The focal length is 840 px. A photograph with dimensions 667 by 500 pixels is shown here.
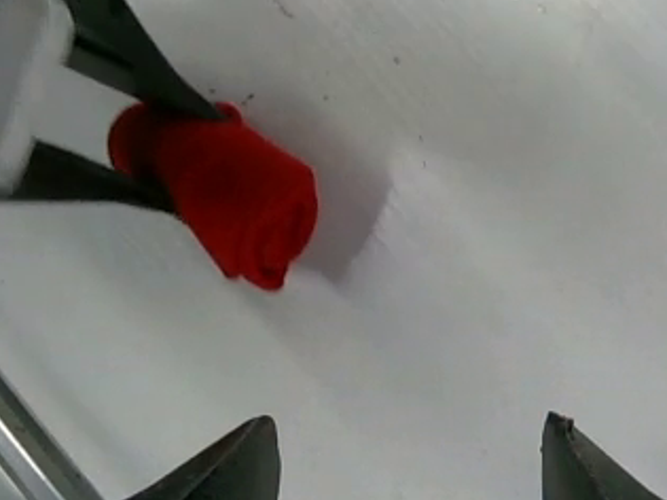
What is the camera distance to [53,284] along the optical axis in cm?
39.1

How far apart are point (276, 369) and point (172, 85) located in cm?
12.3

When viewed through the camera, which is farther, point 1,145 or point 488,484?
point 488,484

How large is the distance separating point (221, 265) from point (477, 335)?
99mm

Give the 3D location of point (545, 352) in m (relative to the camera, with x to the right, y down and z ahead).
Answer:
(0.080, 0.039, 0.306)

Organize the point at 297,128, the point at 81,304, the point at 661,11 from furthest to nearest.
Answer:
1. the point at 81,304
2. the point at 297,128
3. the point at 661,11

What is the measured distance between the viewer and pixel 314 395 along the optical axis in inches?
13.60

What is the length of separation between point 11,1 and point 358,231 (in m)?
0.184

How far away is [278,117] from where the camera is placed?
0.340 meters

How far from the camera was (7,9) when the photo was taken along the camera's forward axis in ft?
0.539

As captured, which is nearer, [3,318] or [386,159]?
[386,159]

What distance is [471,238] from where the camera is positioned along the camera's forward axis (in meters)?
0.314

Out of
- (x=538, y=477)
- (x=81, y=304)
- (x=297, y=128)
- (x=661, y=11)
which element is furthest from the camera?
(x=81, y=304)

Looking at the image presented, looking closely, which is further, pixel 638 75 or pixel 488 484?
pixel 488 484

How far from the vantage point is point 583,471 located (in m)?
0.109

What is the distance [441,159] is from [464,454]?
11.5 centimetres

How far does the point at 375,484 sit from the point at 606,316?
0.118 m

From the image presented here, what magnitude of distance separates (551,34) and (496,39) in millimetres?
20

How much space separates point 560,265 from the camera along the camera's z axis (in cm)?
30.1

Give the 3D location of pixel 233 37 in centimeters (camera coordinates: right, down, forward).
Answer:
(-3.8, -8.3, 34.5)

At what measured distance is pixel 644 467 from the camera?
11.59 inches

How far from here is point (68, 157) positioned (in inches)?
10.33

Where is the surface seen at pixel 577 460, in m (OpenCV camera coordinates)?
(0.035, 0.030, 0.114)
